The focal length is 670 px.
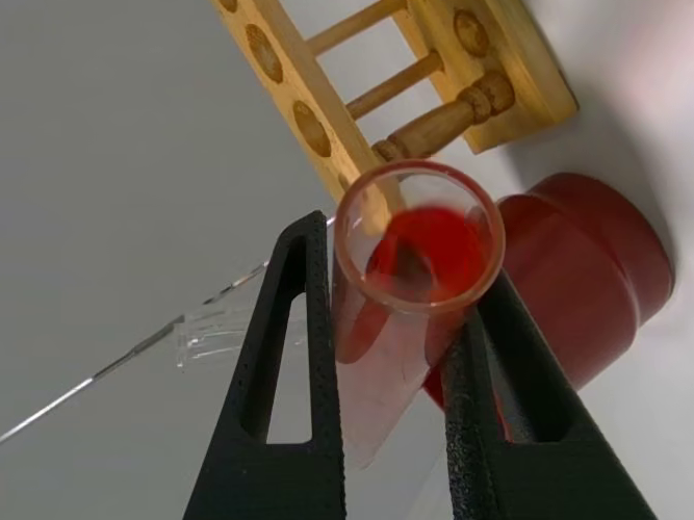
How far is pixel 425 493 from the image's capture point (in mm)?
472

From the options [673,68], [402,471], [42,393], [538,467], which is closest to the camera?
[538,467]

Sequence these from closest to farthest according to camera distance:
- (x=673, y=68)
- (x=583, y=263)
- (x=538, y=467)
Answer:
1. (x=538, y=467)
2. (x=673, y=68)
3. (x=583, y=263)

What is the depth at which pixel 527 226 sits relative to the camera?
0.251 metres

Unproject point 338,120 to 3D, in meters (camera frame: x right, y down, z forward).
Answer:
(-0.003, -0.046, 0.222)

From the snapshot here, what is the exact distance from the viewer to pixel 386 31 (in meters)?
0.339

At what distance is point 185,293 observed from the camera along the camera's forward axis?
1.376ft

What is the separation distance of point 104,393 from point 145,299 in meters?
0.062

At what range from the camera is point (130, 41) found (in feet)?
1.349

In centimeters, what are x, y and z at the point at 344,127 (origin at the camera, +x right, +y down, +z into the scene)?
(-0.1, -4.4, 22.2)

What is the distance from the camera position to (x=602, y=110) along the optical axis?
239mm

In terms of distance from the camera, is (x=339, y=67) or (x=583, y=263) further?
(x=339, y=67)

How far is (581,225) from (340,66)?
0.689ft

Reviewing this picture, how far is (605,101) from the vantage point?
236 mm

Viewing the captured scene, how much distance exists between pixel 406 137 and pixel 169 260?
0.740ft

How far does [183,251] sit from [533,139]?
230 millimetres

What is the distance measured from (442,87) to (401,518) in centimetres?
30.6

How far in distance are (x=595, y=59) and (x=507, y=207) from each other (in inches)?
2.46

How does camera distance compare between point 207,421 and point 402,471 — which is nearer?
point 207,421

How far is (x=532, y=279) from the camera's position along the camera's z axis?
23.9 cm

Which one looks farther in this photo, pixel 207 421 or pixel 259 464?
pixel 207 421

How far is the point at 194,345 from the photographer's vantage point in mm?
420

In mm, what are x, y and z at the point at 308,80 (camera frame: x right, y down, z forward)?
(-13, -59, 220)
